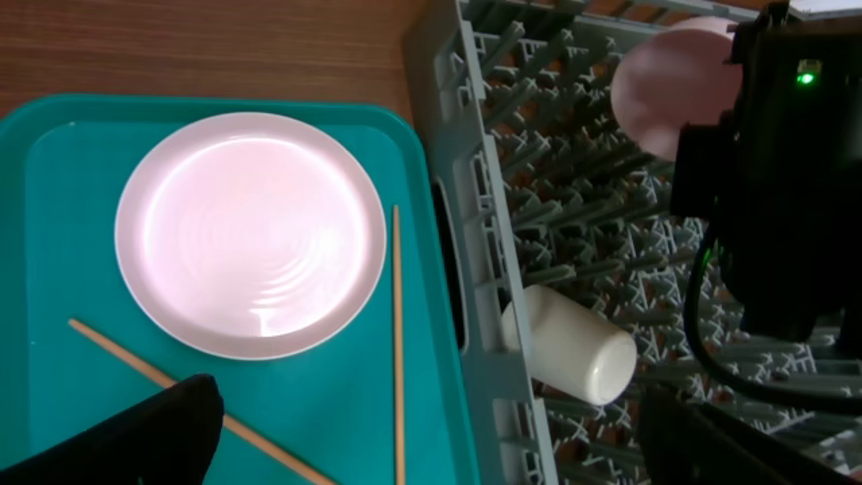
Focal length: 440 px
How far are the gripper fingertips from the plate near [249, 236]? Right now, the plate near [249, 236] is 27.9 cm from the gripper tips.
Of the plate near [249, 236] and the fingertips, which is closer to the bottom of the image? The fingertips are closer to the bottom edge than the plate near [249, 236].
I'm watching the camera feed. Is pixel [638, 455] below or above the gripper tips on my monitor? Pixel [638, 455] appears below the gripper tips in the picture.
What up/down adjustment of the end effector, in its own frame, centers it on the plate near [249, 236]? The gripper's vertical error to the plate near [249, 236], expressed in its own frame, is 7.0 cm down.
